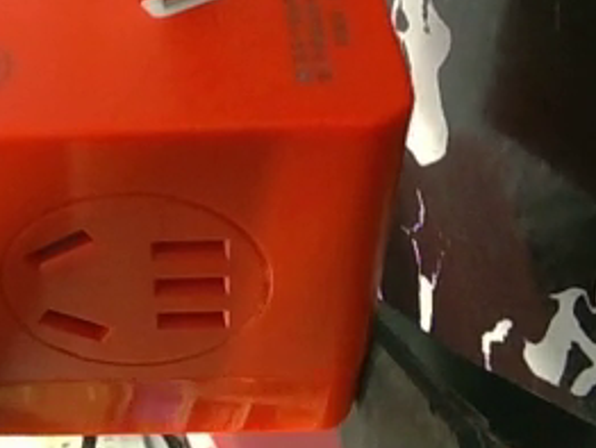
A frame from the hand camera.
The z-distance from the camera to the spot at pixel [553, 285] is one hundred thirty-six millimetres.
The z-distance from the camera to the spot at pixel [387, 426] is one hundred thirteen millimetres.
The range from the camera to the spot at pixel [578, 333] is one hundred thirty-four millimetres.
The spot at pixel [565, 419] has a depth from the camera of ninety-two millimetres.
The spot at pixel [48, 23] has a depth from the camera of ninety-three millimetres.
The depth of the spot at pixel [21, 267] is ninety-four millimetres.
